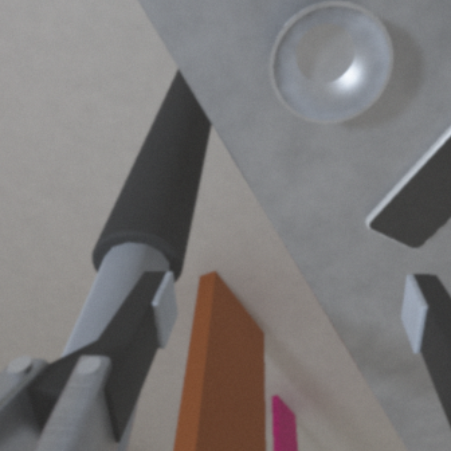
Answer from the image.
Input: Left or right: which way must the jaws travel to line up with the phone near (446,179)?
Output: right
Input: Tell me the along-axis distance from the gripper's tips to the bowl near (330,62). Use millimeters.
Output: 225 millimeters
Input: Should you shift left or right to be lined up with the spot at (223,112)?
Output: left
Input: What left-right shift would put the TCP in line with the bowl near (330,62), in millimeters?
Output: right 31 millimeters
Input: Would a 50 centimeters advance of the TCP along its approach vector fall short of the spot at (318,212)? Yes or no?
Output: no
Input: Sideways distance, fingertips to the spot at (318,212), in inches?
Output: right 1.2 inches
